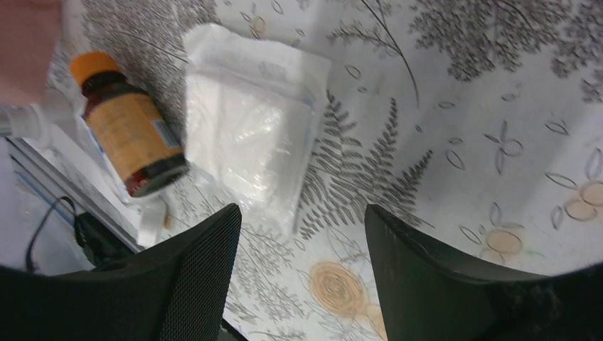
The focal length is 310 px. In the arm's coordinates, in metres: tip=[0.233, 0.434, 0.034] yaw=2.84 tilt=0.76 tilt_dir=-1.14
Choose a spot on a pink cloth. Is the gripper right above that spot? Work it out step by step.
Pink cloth: pixel (30, 17)
Where the gripper would land: (328, 193)
Gap right in the image ≈ -0.248 m
Gap up in the image ≈ 0.104 m
Image right, in the arm's axes = (cos(yaw), sin(yaw)) = (cos(2.84), sin(2.84)) = (-0.955, 0.297)
Image up, in the arm's axes = (-sin(yaw), cos(yaw)) = (-0.297, -0.955)
Move = gap right × image right + gap up × image up = -0.248 × (-0.955, 0.297) + 0.104 × (-0.297, -0.955) = (0.206, -0.173) m
Goal = tip + move = (0.233, 0.434) + (0.206, -0.173) = (0.439, 0.261) m
Length of the move = √(0.206² + (-0.173)²) = 0.269 m
Lined up (within 0.02 m)? 0.269 ≥ 0.02, so no
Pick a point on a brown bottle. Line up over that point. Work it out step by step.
Brown bottle: pixel (141, 148)
Where the gripper would land: (328, 193)
Gap right in the image ≈ -0.114 m
Gap up in the image ≈ 0.018 m
Image right, in the arm's axes = (cos(yaw), sin(yaw)) = (cos(2.84), sin(2.84)) = (-0.955, 0.297)
Image up, in the arm's axes = (-sin(yaw), cos(yaw)) = (-0.297, -0.955)
Move = gap right × image right + gap up × image up = -0.114 × (-0.955, 0.297) + 0.018 × (-0.297, -0.955) = (0.104, -0.051) m
Goal = tip + move = (0.233, 0.434) + (0.104, -0.051) = (0.337, 0.383) m
Length of the move = √(0.104² + (-0.051)²) = 0.116 m
Lined up already (within 0.02 m)? 0.116 ≥ 0.02, so no
